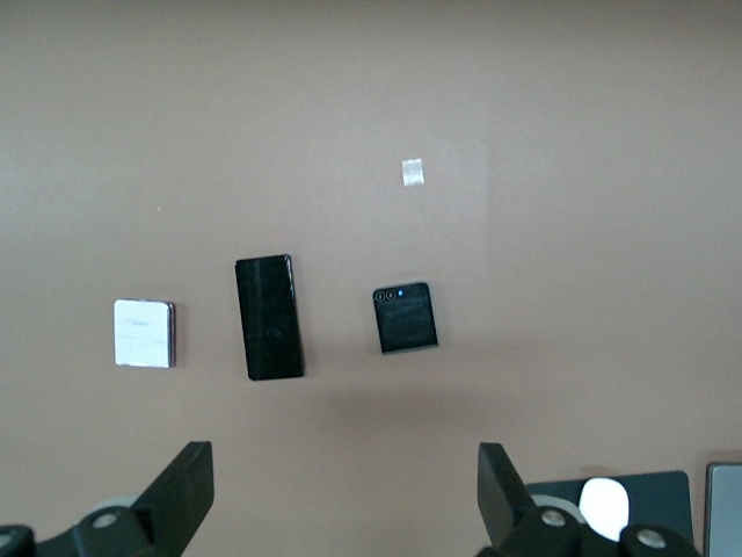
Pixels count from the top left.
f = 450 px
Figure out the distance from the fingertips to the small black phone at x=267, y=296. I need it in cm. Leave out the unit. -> 42.4
